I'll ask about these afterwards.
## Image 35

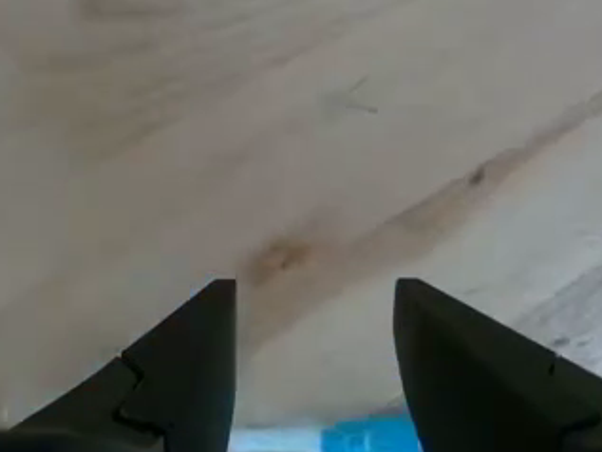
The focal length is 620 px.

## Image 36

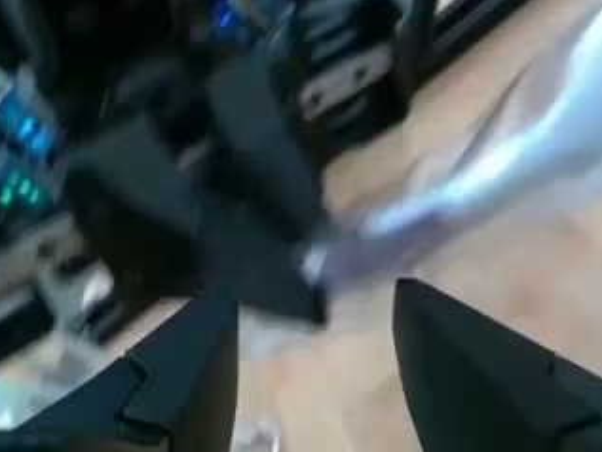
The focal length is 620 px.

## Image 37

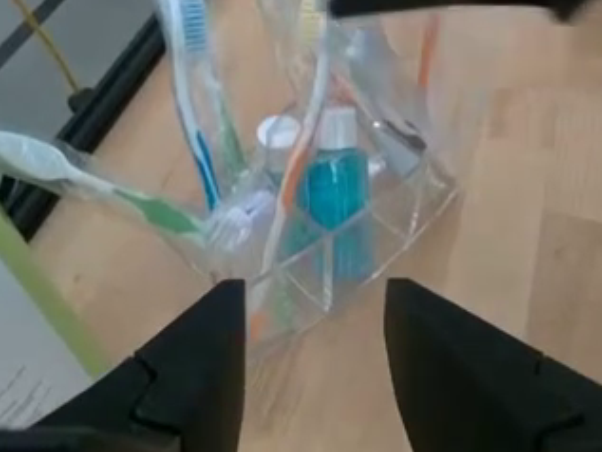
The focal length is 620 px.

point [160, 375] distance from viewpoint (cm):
7.0
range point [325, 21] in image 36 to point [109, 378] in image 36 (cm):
17.1
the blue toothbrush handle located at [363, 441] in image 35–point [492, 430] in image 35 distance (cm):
10.4
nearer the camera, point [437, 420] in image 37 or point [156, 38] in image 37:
point [437, 420] in image 37
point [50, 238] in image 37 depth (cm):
38.5
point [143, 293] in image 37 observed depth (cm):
36.0
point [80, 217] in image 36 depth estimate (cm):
16.6
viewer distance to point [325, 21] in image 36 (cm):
21.1
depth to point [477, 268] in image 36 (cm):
41.8
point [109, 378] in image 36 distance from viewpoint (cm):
6.8
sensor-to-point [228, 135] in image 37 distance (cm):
30.0
